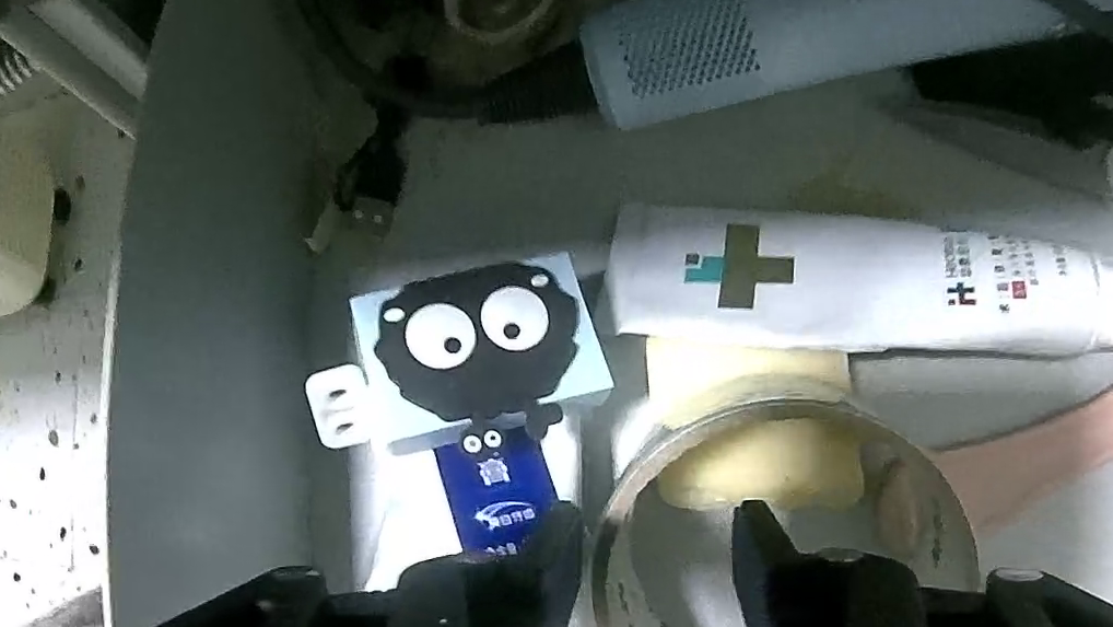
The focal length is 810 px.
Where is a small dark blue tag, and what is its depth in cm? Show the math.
Position in the image: (498, 499)
Edge pixels: (448, 506), (550, 476)
Size in pixels = sqrt((550 - 448)**2 + (506 - 476)**2) = 106 px
Real size ~ 2.6 cm
Distance from the camera = focal length * real size / size in pixels = 810 * 2.6 / 106 = 19.9 cm
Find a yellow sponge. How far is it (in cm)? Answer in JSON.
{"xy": [773, 455], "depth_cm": 20.2}
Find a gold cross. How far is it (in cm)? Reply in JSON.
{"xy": [739, 268], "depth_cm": 22.3}
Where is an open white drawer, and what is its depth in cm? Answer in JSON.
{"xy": [224, 335], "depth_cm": 18.7}
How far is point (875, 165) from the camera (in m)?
0.240
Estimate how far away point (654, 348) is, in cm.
21.7
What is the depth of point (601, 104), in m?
0.229
